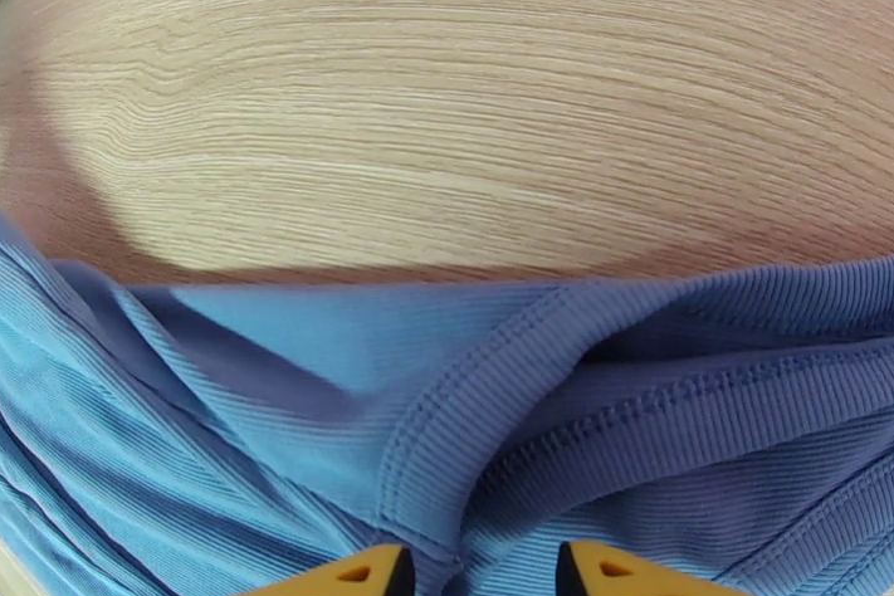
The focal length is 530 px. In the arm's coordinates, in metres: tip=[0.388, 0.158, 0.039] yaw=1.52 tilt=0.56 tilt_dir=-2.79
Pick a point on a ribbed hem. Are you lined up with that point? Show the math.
Ribbed hem: pixel (460, 462)
Where the gripper would land: (511, 529)
Error right in the image ≈ -0.008 m
Error up in the image ≈ 0.020 m
Image right, in the arm's axes = (cos(yaw), sin(yaw)) = (cos(1.52), sin(1.52)) = (0.051, 0.999)
Image up, in the arm's axes = (-sin(yaw), cos(yaw)) = (-0.999, 0.051)
Move = error right × image right + error up × image up = -0.008 × (0.051, 0.999) + 0.020 × (-0.999, 0.051) = (-0.020, -0.007) m
Target = tip + move = (0.388, 0.158) + (-0.020, -0.007) = (0.368, 0.151) m
Distance to move = √((-0.020)² + (-0.007)²) = 0.021 m
Lined up (within 0.02 m)? 0.021 ≥ 0.02, so no
